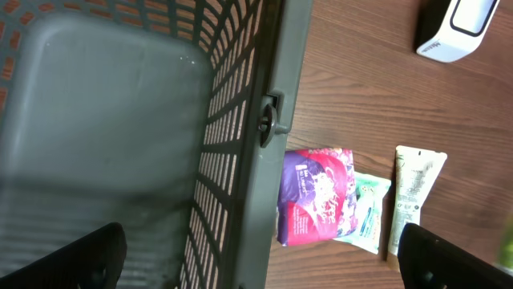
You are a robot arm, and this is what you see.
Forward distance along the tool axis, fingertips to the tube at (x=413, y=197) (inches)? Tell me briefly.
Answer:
11.0 inches.
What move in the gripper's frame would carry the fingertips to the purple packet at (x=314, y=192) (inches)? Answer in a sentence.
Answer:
The gripper should go 3.2 inches to the right, 5.9 inches down and 9.1 inches forward.
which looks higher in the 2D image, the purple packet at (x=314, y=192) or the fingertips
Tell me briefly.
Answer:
In the 2D image, the purple packet at (x=314, y=192) appears higher than the fingertips.
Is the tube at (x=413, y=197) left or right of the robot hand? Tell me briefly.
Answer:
My answer: right.
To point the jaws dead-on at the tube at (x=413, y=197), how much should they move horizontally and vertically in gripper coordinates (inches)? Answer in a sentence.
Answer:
In the gripper frame, pointing the fingers straight at the tube at (x=413, y=197) calls for a shift of 10.2 inches to the right and 7.7 inches down.
